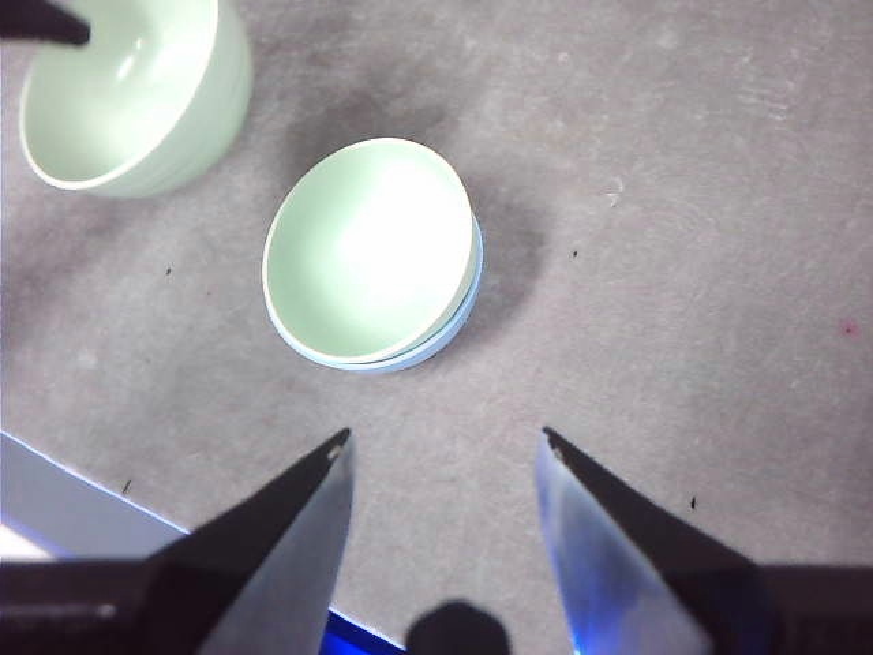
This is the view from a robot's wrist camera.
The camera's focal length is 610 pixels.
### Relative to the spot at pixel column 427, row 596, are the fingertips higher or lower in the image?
Higher.

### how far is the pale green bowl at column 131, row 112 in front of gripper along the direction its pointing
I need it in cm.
33.4 cm.

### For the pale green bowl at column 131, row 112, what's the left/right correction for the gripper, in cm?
Left: 21.6 cm.

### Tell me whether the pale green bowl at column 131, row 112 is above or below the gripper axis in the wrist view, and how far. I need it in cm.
Up: 5.5 cm.

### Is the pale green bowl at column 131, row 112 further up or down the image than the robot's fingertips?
Up.

